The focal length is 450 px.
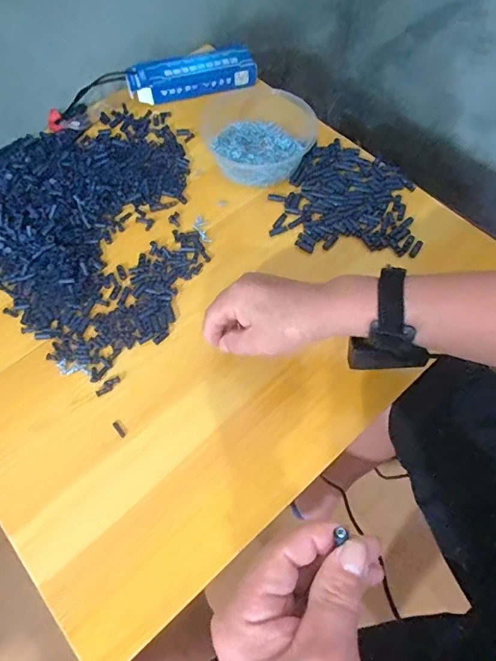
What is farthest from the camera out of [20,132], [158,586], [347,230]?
[20,132]

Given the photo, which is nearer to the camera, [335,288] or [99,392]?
[335,288]

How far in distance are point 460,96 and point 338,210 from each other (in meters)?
0.468

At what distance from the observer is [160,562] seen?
0.393 meters

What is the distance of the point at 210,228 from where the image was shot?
1.802 ft

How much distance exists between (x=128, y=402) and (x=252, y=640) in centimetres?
28.4

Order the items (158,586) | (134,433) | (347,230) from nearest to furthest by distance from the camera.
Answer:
(158,586) → (134,433) → (347,230)

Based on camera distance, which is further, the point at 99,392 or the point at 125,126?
the point at 125,126

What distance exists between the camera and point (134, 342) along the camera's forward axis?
1.586 feet

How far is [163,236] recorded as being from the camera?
1.791ft

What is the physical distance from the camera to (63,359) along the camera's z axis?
1.568 ft

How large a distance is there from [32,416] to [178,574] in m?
0.209

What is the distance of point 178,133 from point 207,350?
0.331 metres

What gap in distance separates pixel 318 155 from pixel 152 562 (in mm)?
506

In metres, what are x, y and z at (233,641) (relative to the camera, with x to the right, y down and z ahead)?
(-0.007, 0.147, 0.214)

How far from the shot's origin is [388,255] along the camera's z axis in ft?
1.728

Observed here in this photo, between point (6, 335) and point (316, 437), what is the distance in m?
0.348

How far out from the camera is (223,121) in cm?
61.6

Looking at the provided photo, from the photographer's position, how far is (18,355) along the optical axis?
48.1 cm

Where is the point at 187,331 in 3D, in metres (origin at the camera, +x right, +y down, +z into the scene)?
(-0.065, 0.002, 0.484)

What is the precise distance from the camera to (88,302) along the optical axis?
506 mm

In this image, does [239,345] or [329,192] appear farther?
[329,192]

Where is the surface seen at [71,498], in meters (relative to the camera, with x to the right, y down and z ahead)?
(-0.162, 0.154, 0.413)
